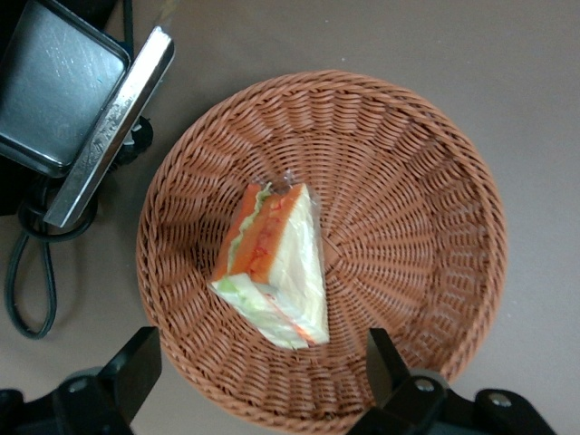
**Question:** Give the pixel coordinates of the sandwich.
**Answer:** (273, 267)

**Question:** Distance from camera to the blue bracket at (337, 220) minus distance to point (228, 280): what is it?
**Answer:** can't see any blue bracket

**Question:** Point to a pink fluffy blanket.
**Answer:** not in frame

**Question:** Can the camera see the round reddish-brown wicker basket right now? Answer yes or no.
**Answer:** yes

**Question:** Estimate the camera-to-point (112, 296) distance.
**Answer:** 33.2 cm

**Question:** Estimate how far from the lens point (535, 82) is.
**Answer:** 32.0 cm

